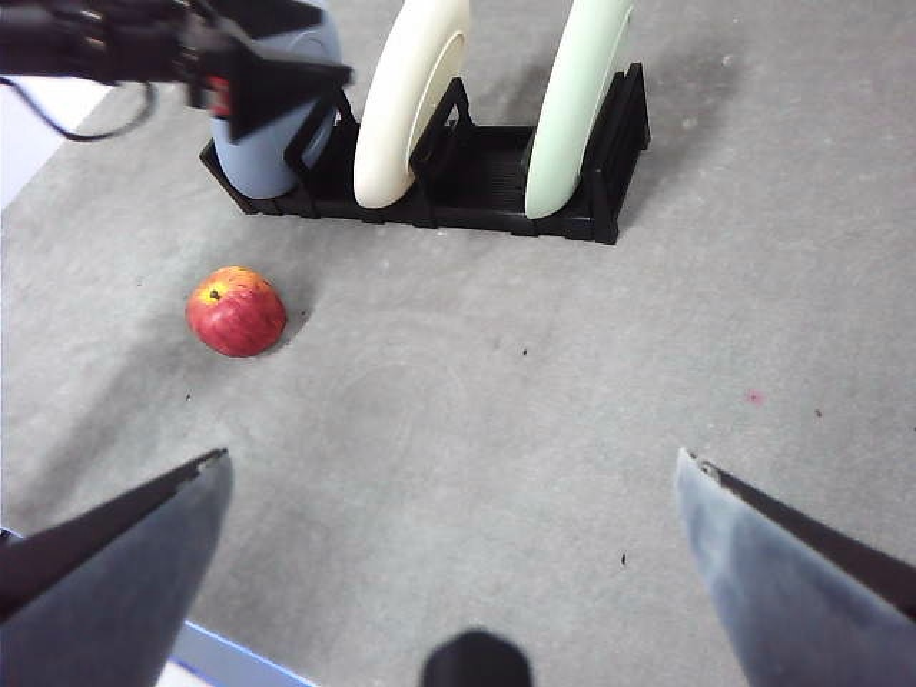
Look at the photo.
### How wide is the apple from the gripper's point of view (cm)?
7.7 cm

